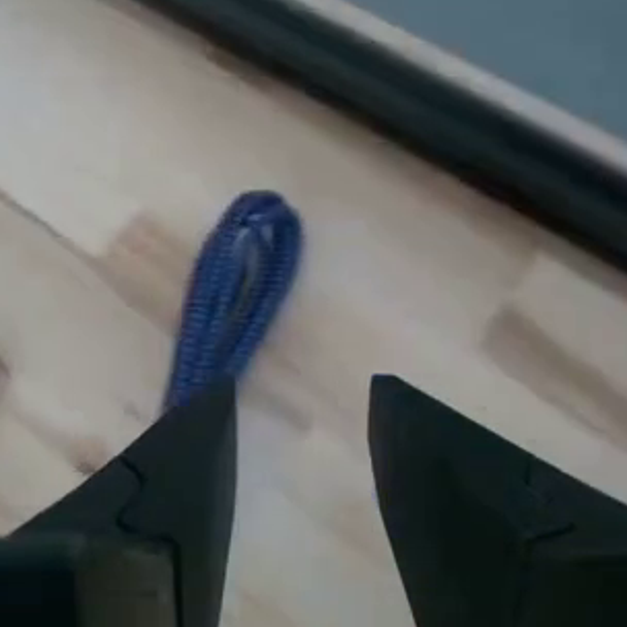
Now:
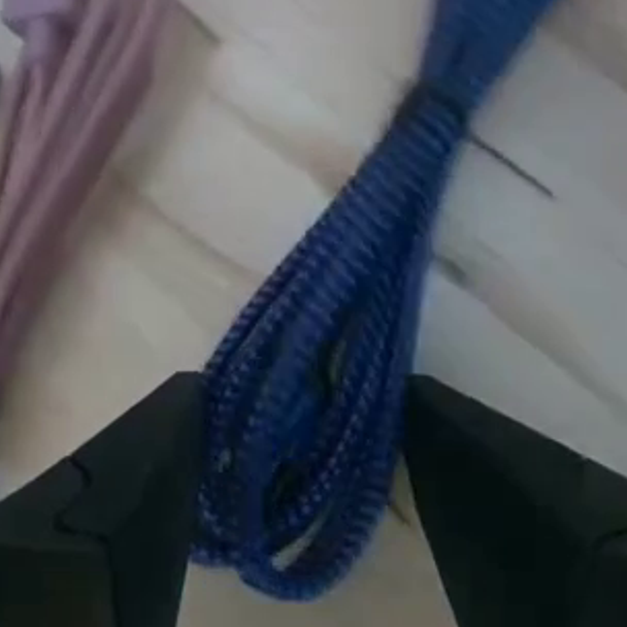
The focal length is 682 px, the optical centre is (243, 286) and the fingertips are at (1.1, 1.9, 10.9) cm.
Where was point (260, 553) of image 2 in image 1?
out of view
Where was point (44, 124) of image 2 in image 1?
out of view
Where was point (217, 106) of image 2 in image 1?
[8, 413]
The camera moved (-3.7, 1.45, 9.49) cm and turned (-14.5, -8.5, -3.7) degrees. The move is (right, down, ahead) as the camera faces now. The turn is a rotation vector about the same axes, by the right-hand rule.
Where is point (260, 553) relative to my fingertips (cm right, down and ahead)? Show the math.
Match in image 1: out of view, so can't triangulate
Depth ~ 10.7 cm
Right of the camera = (x - centre x) * depth / focal length = (260 - 243) * 10.7 / 682 = 0.3 cm
Down from the camera = (y - centre y) * depth / focal length = (553 - 286) * 10.7 / 682 = 4.2 cm
From the fingertips = (right, down, depth) - fingertips = (0.3, 4.2, 10.7) - (1.1, 1.9, 10.9) = (-0.8, 2.3, -0.2) cm
Between the fingers? no
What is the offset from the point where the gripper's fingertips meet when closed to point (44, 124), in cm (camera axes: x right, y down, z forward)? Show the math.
Match in image 1: out of view, so can't triangulate
Depth ~ 12.5 cm
Right of the camera = (x - centre x) * depth / focal length = (44 - 243) * 12.5 / 682 = -3.6 cm
Down from the camera = (y - centre y) * depth / focal length = (124 - 286) * 12.5 / 682 = -3.0 cm
From the fingertips = (right, down, depth) - fingertips = (-3.6, -3.0, 12.5) - (1.1, 1.9, 10.9) = (-4.7, -4.9, 1.6) cm
Between the fingers? no
